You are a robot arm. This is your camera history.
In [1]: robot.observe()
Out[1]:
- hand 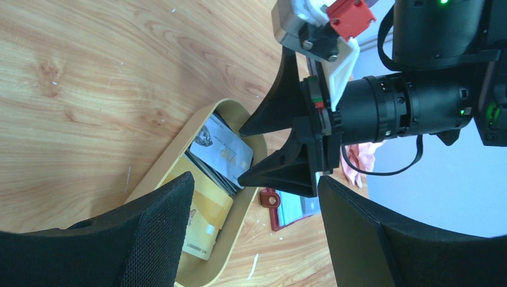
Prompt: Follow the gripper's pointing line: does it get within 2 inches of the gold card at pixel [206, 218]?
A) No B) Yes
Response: A

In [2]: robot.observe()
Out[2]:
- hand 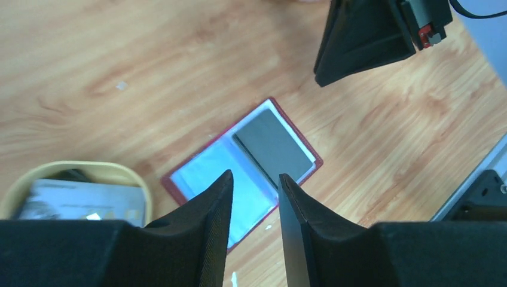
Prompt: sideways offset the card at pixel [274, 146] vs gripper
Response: right 0.7 inches

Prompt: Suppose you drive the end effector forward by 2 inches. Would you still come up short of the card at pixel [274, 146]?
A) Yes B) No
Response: A

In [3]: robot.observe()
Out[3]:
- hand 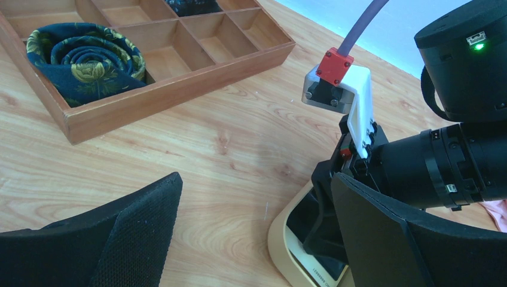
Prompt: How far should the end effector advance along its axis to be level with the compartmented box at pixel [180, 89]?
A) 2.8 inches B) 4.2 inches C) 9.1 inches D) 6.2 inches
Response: D

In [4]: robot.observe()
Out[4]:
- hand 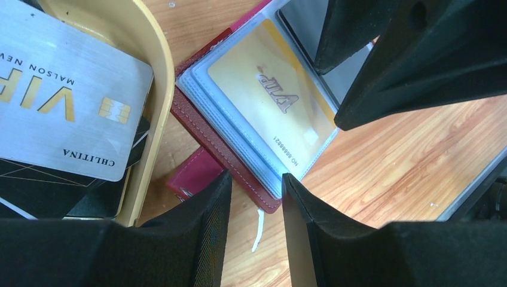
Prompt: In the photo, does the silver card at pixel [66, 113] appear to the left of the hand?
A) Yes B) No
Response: A

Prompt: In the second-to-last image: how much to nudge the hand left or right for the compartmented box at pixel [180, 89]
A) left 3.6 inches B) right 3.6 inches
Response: A

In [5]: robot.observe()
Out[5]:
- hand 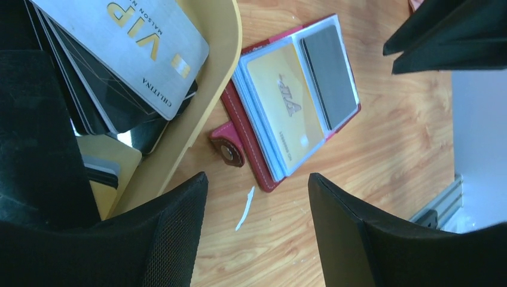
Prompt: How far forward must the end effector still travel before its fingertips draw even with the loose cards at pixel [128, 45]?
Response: 0.8 inches

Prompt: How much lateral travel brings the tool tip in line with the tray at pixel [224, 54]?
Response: left 0.7 inches

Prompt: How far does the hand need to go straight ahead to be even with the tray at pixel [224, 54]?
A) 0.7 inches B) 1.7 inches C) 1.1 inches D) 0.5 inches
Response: B

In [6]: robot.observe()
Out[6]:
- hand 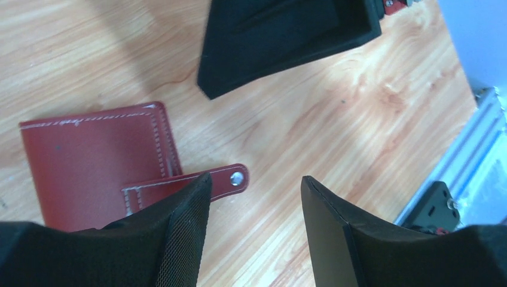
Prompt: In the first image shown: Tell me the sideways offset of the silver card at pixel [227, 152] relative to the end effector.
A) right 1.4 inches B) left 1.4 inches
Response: B

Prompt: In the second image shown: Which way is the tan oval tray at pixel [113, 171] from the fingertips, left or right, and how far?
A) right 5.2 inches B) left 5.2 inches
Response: B

